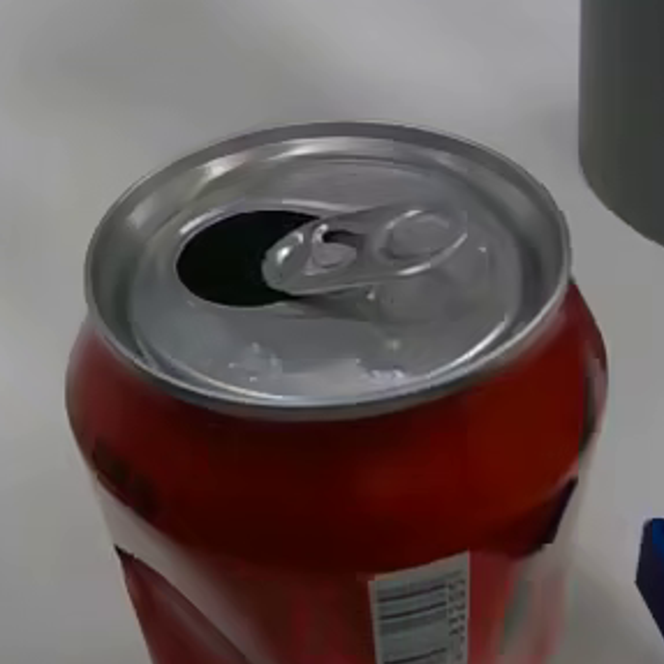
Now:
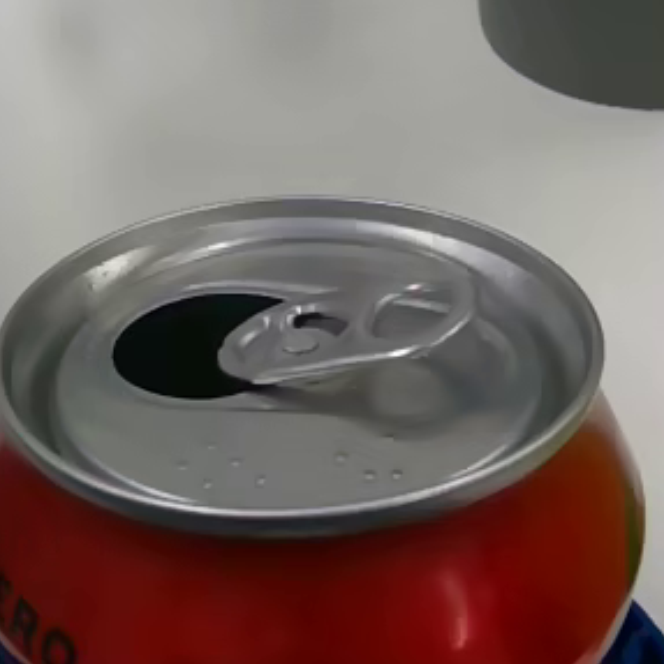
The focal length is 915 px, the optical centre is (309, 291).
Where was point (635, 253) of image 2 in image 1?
out of view
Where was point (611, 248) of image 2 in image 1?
out of view
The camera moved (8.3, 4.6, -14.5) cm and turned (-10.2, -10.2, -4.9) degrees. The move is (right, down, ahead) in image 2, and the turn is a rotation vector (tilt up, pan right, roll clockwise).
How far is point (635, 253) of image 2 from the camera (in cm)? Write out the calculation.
Match in image 1: out of view, so can't triangulate
Depth ≈ 35.6 cm
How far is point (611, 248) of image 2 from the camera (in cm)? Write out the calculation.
Match in image 1: out of view, so can't triangulate
Depth ≈ 35.9 cm
